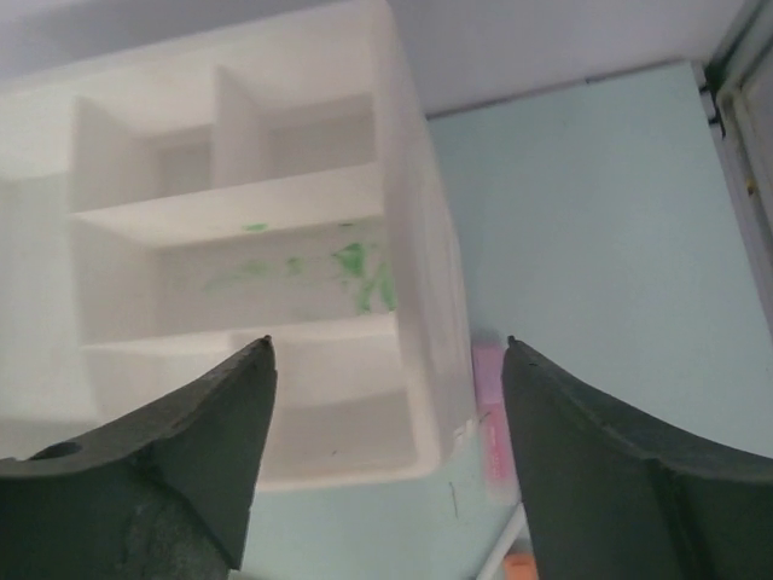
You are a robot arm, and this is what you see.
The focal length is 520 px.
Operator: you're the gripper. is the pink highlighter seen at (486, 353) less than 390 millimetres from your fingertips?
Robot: Yes
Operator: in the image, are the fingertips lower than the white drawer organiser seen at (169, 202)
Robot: Yes
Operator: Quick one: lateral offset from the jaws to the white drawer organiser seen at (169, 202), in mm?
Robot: 82 millimetres left
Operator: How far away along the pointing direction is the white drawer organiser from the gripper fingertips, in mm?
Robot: Roughly 68 millimetres
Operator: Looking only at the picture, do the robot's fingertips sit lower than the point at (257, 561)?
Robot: No
